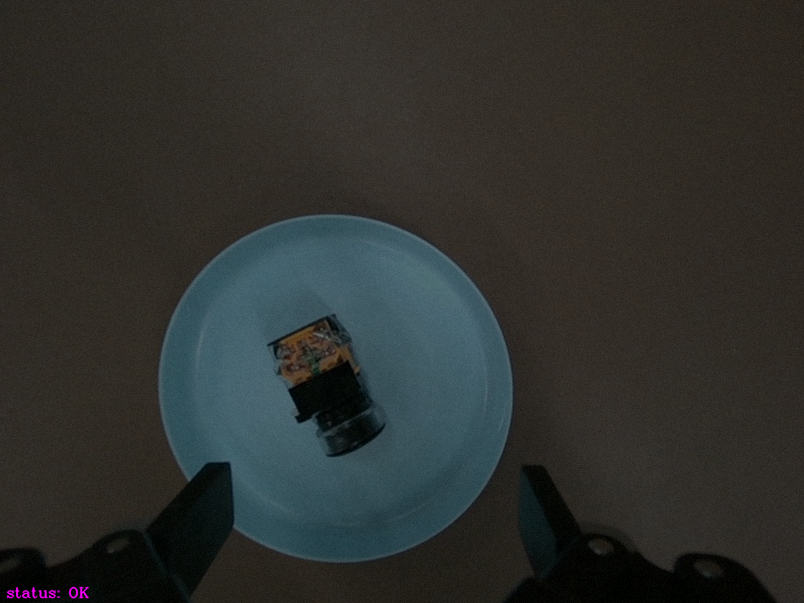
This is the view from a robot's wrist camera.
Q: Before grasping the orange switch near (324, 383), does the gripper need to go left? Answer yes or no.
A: Yes.
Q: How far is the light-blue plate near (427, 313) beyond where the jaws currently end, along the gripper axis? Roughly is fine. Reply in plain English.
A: Depth-wise, along the approach, the light-blue plate near (427, 313) lies in front of the fingers by 0.11 meters.
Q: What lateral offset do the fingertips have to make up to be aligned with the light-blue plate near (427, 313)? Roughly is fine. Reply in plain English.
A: For the fingers to line up with the light-blue plate near (427, 313), the hand should shift 0.02 meters right.
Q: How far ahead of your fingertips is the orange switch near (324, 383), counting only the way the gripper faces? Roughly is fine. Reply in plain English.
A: To be level with the orange switch near (324, 383), the gripper must still advance 0.08 meters.
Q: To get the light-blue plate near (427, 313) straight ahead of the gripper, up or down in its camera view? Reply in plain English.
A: In image space, the end effector points at the light-blue plate near (427, 313) after moving up.
